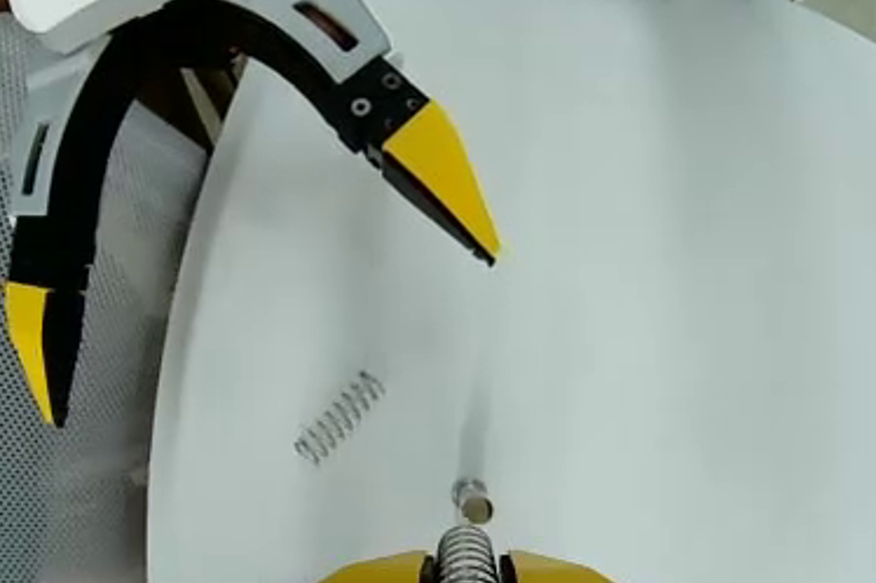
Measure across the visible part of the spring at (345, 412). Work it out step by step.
Real size ~ 5.5 cm
Edge pixels: (303, 458), (377, 379)
Apparent size = sqrt((377 - 303)**2 + (458 - 379)**2) = 108 px
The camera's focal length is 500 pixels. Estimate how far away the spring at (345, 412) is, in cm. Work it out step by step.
Depth = focal length * real size / apparent size = 500 * 5.5 / 108 = 25.5 cm
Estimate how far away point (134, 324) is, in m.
0.258
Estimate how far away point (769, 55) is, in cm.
31.4
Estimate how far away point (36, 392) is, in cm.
12.7
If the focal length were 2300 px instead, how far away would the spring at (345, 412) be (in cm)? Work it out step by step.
Depth = focal length * real size / apparent size = 2300 * 5.5 / 108 = 117.1 cm
